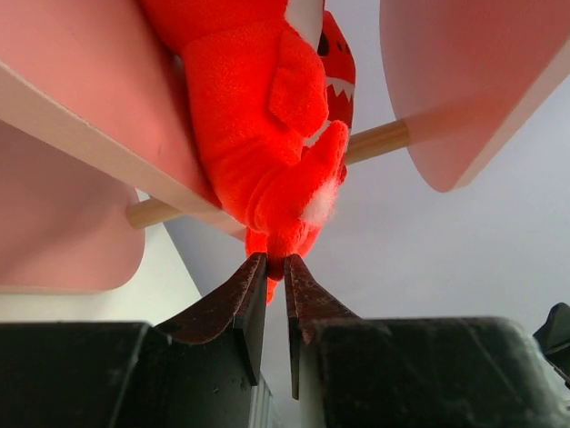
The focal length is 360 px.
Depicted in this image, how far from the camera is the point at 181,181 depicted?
0.499 ft

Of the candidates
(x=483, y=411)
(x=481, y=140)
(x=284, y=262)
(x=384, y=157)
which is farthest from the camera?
(x=384, y=157)

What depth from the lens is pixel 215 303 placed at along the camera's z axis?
0.296 ft

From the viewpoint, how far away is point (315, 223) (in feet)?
0.463

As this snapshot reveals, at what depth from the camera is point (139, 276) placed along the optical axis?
0.437 metres

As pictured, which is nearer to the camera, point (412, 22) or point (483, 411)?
point (483, 411)

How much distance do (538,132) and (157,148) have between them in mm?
567

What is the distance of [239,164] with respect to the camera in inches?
6.20

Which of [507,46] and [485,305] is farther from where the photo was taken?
[485,305]

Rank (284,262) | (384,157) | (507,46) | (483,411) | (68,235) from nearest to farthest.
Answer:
(483,411) → (284,262) → (507,46) → (68,235) → (384,157)

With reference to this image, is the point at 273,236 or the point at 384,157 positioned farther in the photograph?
the point at 384,157

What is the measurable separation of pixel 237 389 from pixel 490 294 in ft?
2.234

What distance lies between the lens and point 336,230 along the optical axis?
1.952 ft

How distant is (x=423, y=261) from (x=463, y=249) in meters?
0.069

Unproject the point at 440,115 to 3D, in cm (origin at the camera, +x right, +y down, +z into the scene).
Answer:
(11.3, -7.1, 25.7)

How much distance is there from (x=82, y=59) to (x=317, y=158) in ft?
0.269

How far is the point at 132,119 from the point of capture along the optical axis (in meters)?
0.126

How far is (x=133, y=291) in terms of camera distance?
1.363 feet

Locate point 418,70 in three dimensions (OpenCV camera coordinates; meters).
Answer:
(0.104, -0.112, 0.275)

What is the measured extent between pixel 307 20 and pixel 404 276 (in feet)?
1.782

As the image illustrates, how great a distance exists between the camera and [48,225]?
0.944 feet

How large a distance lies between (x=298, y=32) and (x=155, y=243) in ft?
1.342

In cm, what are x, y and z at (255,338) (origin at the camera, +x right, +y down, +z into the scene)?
(-0.9, 3.9, 11.0)
